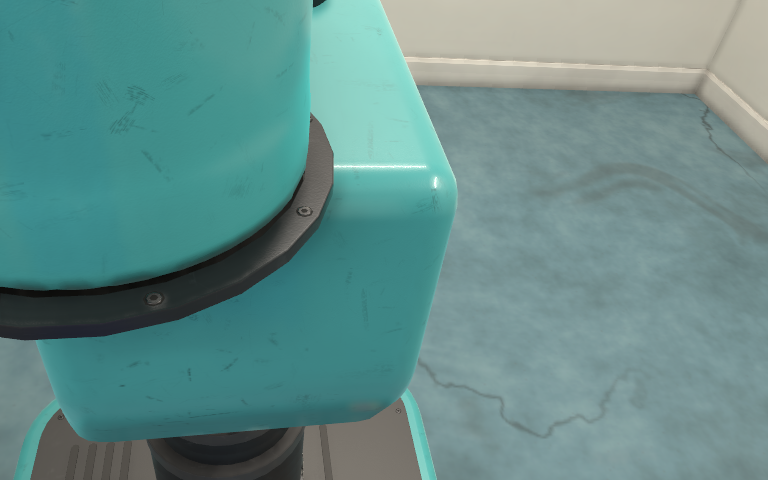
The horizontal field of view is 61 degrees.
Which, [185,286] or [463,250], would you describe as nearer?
[185,286]

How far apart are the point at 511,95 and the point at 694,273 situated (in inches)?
36.59

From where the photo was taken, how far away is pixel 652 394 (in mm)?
1359

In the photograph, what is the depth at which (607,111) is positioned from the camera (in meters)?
2.295

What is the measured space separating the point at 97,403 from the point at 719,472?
1267mm

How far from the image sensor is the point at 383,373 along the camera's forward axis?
0.330 meters

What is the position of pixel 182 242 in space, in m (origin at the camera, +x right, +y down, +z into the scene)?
(-0.059, 0.001, 0.189)

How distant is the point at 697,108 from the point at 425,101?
105.2 centimetres

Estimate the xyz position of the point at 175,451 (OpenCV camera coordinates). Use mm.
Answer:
(-196, 199, 608)

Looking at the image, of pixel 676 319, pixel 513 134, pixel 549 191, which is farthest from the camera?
pixel 513 134

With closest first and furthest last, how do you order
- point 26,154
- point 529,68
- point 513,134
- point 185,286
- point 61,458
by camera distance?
1. point 26,154
2. point 185,286
3. point 61,458
4. point 513,134
5. point 529,68

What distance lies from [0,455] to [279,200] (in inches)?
44.15

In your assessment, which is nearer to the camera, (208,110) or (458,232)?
(208,110)

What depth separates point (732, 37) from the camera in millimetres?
2318

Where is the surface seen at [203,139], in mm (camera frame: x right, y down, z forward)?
(-49, -27, 174)

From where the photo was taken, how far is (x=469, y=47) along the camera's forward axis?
2.213 m

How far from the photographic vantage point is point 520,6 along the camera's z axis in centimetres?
214.5

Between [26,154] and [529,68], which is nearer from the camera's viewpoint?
[26,154]

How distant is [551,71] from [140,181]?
232.5 cm

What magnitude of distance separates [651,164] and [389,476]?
155.5cm

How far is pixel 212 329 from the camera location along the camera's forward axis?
0.284 meters

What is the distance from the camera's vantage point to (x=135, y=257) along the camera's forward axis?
18.4cm

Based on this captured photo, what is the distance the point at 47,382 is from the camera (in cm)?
119.7
